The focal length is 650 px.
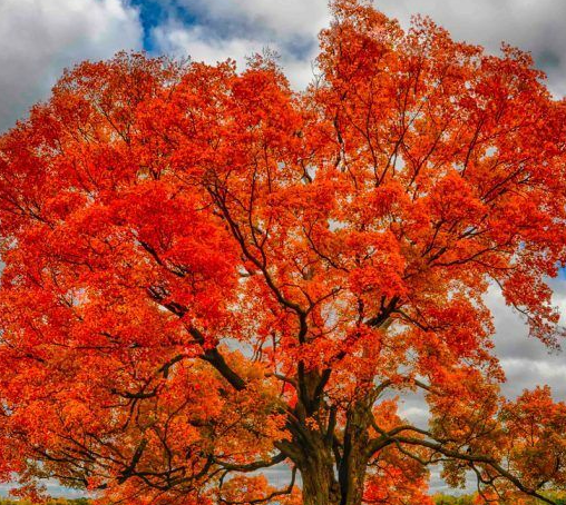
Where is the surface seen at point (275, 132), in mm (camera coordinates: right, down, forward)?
(-180, -3037, 16593)

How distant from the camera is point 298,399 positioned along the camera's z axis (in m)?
21.8

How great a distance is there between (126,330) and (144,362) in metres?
1.41

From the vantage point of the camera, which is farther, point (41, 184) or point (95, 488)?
point (41, 184)

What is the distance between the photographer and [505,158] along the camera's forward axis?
18.4 meters

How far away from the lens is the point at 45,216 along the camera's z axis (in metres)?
23.1

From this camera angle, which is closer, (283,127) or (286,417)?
(283,127)

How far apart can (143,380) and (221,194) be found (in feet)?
19.7

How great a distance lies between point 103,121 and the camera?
2198 cm

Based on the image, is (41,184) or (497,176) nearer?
(497,176)

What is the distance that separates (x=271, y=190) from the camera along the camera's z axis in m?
18.3

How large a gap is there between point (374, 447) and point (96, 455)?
952cm

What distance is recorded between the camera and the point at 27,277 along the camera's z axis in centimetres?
2181

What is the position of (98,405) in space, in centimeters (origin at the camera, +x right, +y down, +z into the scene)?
(-519, 432, 1817)

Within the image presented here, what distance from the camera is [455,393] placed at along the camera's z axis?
72.9ft

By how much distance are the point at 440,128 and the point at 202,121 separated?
24.5 feet

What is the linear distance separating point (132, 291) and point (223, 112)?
5432 millimetres

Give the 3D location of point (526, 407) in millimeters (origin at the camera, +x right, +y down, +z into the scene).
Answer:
(8079, 5154, 21089)

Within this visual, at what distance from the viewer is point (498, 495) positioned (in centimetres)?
2230

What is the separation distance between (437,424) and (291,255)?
908cm

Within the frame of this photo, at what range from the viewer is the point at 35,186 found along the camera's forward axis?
76.5 feet
